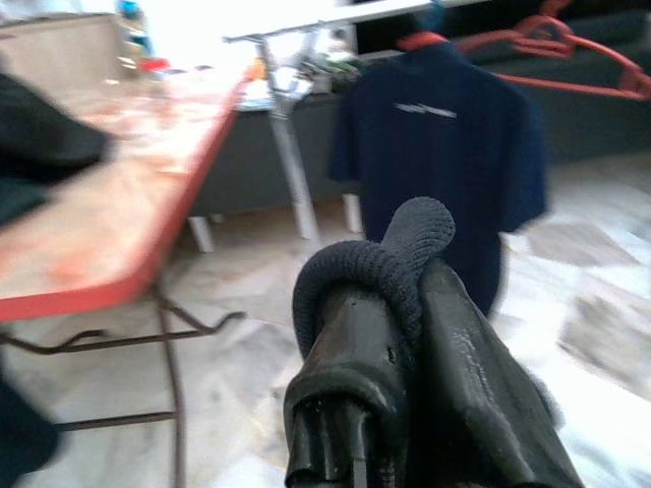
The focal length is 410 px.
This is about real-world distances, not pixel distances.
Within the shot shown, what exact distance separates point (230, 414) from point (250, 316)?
1.179ft

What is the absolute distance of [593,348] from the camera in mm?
1081

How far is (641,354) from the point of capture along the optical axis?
3.458ft

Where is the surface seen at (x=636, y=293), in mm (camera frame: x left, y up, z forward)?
(-958, -164, 1247)

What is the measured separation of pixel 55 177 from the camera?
1.318ft

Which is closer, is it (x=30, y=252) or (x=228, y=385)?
(x=30, y=252)

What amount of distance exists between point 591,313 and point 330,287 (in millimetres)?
1377

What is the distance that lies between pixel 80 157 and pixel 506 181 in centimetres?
61.5

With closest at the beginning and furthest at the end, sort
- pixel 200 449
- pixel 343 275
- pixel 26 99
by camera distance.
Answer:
pixel 343 275, pixel 26 99, pixel 200 449

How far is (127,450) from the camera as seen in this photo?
0.945 metres

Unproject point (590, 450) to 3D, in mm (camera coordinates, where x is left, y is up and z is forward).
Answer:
(-562, -447, 860)

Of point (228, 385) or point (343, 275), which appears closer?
point (343, 275)

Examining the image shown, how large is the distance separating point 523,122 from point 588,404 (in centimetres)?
71.4

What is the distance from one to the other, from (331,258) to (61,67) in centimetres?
132.2

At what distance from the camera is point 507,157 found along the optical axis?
0.670 meters

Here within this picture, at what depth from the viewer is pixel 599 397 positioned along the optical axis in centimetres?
96.1

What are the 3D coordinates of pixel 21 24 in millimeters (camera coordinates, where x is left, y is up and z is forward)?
(719, 511, 968)

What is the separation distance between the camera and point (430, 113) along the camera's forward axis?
0.736 metres

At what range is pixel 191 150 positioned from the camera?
440mm

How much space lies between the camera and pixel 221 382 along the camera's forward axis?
1093 millimetres

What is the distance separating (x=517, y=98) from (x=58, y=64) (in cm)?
113.0

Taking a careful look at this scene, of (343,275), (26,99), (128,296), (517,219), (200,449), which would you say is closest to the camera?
(343,275)

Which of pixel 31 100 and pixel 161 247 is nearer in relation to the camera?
pixel 161 247
